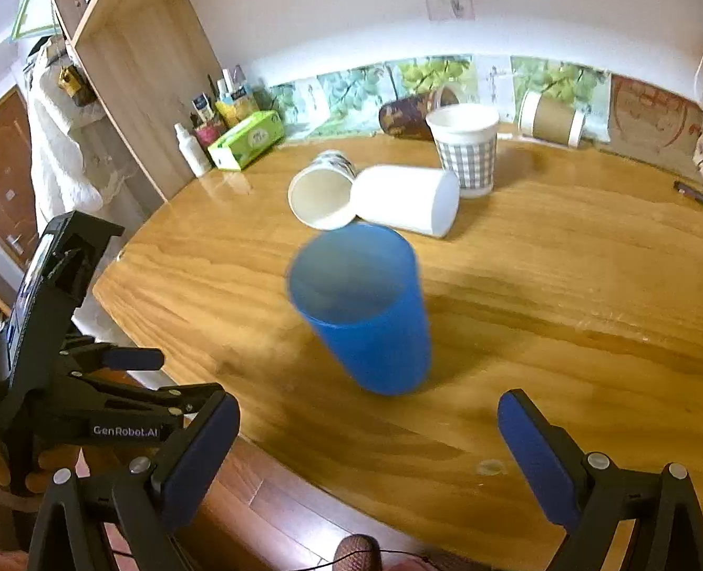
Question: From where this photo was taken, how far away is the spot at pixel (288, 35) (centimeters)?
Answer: Approximately 48.0 cm

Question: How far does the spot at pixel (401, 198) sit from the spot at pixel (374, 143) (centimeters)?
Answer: Approximately 23.5 cm

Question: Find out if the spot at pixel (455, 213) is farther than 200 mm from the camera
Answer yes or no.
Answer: Yes

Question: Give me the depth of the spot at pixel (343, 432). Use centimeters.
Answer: Approximately 20.2 cm

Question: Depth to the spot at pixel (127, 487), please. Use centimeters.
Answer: Approximately 5.3 cm

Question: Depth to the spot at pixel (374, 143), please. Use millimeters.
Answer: Approximately 456 mm

